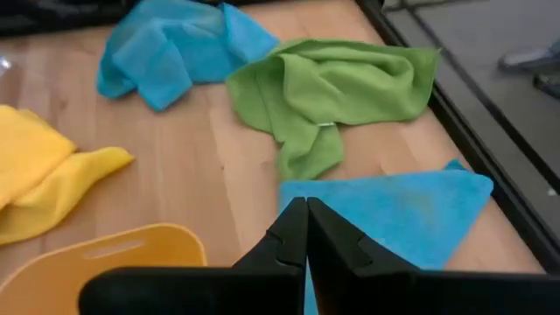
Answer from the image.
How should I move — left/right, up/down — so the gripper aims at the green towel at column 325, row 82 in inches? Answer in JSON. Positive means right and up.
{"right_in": 1.7, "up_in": 0.8}
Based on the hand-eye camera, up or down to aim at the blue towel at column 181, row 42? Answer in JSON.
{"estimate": "up"}
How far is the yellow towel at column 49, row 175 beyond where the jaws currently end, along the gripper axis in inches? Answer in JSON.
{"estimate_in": 6.6}
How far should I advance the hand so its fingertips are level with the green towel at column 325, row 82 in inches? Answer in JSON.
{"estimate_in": 10.5}
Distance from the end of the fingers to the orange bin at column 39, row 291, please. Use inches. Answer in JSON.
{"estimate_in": 9.2}
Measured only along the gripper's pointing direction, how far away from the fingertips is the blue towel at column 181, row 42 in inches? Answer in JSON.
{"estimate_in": 12.1}
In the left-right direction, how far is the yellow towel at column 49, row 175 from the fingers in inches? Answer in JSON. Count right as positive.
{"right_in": -9.9}
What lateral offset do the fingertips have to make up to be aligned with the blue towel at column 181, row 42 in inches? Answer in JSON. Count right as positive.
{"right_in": -5.7}
